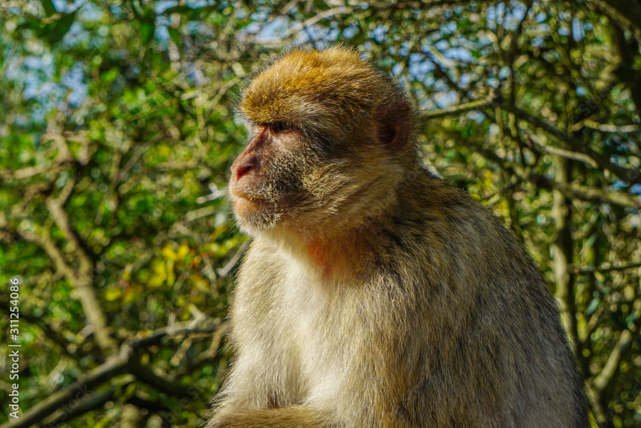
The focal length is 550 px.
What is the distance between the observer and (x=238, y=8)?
3896 millimetres

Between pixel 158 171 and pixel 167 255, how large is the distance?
4.91ft

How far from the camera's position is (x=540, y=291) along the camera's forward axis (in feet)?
8.83

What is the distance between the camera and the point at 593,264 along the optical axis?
14.2ft

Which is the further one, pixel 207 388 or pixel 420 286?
pixel 207 388

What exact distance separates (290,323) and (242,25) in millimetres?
2063

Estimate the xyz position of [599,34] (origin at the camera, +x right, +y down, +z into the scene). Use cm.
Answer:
(245, -158, 481)

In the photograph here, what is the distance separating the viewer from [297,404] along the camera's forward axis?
8.54 feet

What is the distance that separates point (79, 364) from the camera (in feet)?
14.6

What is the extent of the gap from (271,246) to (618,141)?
2.92 meters

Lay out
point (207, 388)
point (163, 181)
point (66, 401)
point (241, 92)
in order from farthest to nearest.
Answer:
1. point (163, 181)
2. point (207, 388)
3. point (66, 401)
4. point (241, 92)

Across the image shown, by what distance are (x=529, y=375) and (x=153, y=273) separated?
2.90 meters

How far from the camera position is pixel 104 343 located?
4309 millimetres

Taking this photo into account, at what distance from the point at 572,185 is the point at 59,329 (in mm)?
4308

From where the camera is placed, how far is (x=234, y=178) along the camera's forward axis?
2.35m

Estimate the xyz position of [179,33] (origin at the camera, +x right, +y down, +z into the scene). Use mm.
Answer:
(-1018, -1302, 3941)

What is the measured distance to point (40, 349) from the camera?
4.59 m

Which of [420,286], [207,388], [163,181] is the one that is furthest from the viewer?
[163,181]

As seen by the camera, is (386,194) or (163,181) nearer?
(386,194)

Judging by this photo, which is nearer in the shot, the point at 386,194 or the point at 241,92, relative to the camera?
the point at 386,194

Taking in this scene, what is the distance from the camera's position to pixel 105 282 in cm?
484

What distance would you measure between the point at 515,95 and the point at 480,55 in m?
0.62

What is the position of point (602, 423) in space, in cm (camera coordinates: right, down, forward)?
(189, 141, 368)
